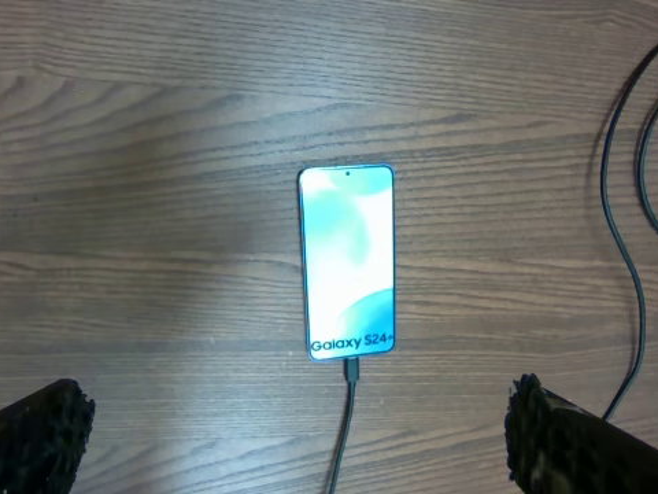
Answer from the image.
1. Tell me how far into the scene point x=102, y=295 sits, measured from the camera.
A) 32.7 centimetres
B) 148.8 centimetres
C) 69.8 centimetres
A
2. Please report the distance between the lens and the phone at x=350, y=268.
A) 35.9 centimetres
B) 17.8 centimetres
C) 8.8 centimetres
A
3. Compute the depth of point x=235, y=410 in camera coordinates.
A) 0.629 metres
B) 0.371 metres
B
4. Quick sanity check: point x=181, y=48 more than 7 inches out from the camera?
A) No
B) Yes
B
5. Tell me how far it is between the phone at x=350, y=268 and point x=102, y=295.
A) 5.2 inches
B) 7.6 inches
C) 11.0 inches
B
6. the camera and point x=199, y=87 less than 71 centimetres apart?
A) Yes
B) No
A
